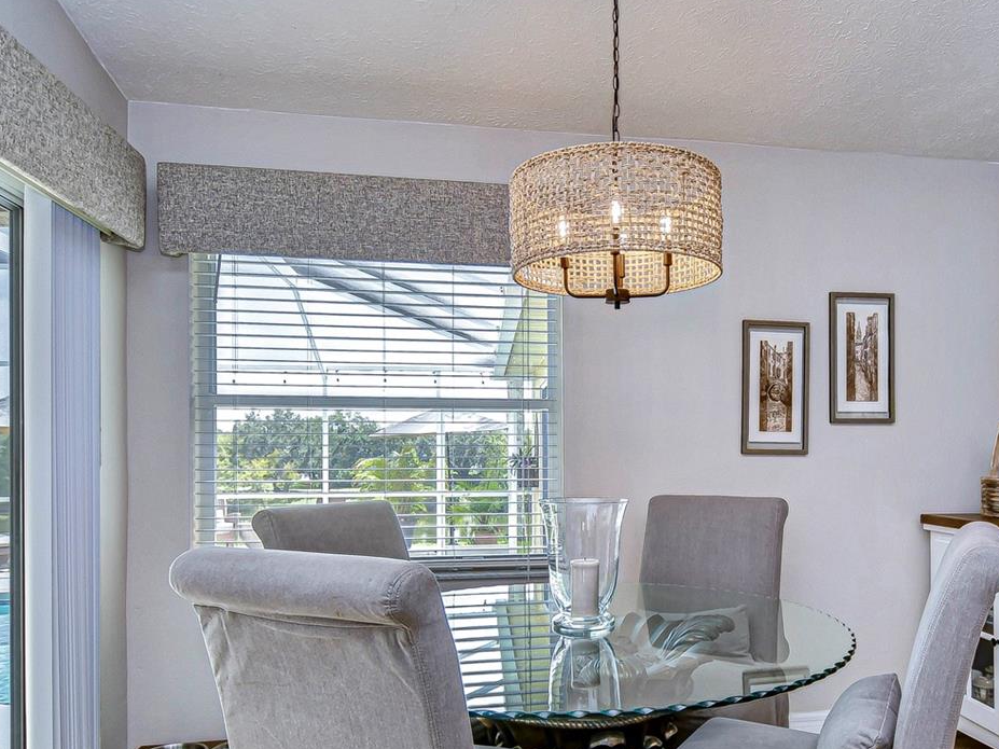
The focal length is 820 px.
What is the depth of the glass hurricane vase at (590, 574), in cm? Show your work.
Edges: (584, 498), (584, 634)
Actual span ≈ 34.7 cm
Span in the image = 634 − 498 = 136 px
Depth = focal length × actual span ÷ span in the image = 820 × 34.7 ÷ 136 = 209.2 cm
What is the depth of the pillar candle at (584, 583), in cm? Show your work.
Edges: (584, 558), (584, 617)
Actual span ≈ 14.9 cm
Span in the image = 617 − 558 = 59 px
Depth = focal length × actual span ÷ span in the image = 820 × 14.9 ÷ 59 = 207.1 cm
